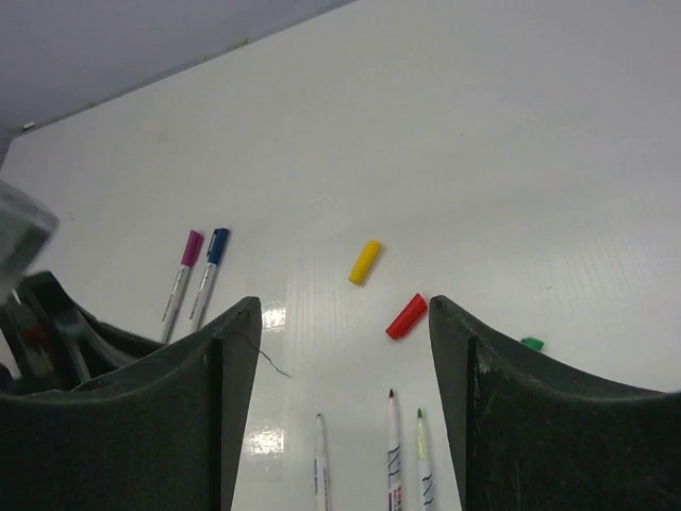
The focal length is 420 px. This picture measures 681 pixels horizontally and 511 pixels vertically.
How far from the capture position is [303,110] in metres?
0.485

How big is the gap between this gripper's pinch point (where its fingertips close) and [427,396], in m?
0.197

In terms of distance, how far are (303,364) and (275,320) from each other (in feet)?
0.174

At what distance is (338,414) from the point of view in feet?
1.100

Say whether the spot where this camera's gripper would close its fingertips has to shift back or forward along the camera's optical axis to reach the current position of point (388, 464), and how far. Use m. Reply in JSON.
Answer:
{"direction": "forward", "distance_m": 0.152}

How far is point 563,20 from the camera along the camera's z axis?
395mm

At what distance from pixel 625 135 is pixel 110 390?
39.1 cm

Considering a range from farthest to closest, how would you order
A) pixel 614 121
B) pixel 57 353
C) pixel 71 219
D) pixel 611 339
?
pixel 71 219 > pixel 614 121 > pixel 611 339 > pixel 57 353

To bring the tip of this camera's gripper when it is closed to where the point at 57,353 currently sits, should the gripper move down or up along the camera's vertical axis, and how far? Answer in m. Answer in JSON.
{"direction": "down", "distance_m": 0.027}

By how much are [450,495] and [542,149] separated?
282 millimetres

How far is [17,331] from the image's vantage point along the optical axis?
0.604 feet

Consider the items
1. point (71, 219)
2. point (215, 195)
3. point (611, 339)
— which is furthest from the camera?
point (71, 219)

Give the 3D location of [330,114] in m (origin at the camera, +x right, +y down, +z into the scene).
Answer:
(-0.019, -0.164, 0.466)

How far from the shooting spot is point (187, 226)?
485mm

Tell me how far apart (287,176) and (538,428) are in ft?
1.374

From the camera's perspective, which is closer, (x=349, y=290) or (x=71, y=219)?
(x=349, y=290)

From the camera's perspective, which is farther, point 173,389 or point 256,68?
point 256,68

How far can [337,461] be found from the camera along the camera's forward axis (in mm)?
322

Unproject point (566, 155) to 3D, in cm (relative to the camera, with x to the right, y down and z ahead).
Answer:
(18.2, -8.7, 34.4)

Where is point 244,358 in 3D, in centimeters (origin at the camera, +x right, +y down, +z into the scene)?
(-3.1, 2.9, 12.3)

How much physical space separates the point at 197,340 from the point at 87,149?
0.673 meters

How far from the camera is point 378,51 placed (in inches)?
18.72

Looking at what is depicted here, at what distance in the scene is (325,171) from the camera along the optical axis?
1.431 ft

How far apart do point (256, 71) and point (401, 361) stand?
1.396ft

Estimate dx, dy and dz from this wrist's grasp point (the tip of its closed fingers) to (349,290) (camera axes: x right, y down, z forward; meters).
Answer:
(0.003, 0.010, 0.225)

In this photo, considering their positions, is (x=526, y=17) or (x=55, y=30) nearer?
(x=526, y=17)

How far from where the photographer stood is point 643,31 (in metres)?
0.359
